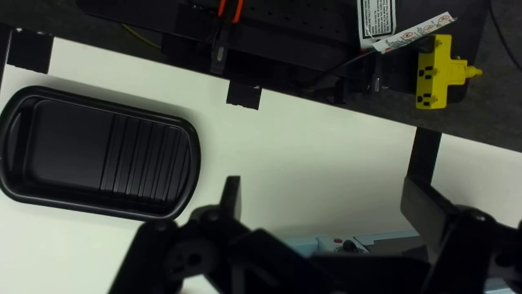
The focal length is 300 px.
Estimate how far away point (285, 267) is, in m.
0.082
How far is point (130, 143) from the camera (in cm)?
43.6
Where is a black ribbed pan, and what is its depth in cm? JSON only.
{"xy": [102, 156], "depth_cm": 43.3}
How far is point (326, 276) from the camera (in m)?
0.076
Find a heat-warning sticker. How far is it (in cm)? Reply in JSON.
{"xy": [376, 18], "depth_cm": 42.9}
